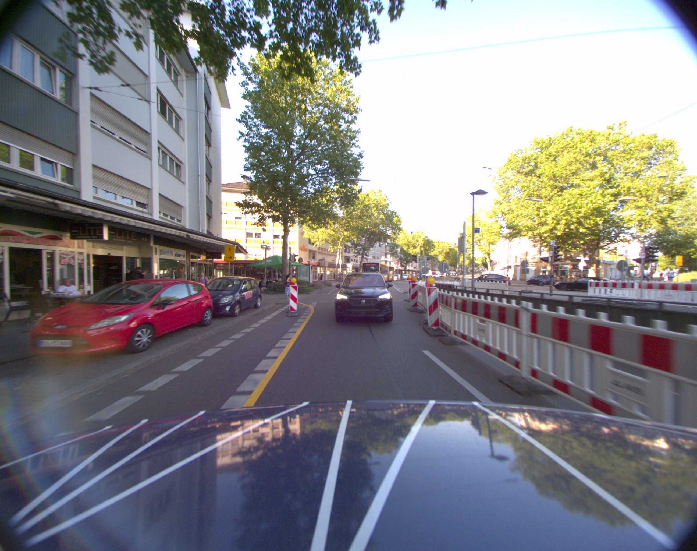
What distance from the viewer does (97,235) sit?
856cm

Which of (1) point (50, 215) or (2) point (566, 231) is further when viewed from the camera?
(2) point (566, 231)

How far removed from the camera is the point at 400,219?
48.8m

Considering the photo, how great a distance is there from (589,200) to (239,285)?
37.4 m

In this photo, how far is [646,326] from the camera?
3892 mm

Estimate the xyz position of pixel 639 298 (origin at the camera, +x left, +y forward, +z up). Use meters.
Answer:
(-14.13, 11.96, -0.98)

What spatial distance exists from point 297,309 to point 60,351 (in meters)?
8.03

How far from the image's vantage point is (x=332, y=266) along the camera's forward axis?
54053 millimetres

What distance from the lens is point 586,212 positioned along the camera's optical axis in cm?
2889

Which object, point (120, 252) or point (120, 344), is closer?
point (120, 344)

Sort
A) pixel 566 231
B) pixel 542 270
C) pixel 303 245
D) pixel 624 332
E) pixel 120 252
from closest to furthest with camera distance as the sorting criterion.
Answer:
pixel 624 332, pixel 120 252, pixel 566 231, pixel 303 245, pixel 542 270

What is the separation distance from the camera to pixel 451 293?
1049 cm

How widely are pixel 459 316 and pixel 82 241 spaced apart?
40.4 ft

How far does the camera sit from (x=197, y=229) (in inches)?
648

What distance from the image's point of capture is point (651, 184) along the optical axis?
100ft

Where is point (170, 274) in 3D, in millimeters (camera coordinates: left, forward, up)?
(11750, 16010, 247)

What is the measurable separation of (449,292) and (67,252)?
14.7m

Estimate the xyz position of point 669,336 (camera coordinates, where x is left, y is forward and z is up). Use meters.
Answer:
(-4.71, 3.60, -0.86)

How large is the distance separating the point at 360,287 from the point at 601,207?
40.5 metres

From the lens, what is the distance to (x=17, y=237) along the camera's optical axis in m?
7.42

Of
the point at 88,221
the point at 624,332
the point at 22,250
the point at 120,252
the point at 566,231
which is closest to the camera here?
the point at 624,332

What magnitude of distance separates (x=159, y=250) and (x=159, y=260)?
0.51 meters

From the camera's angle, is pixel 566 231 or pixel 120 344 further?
pixel 566 231
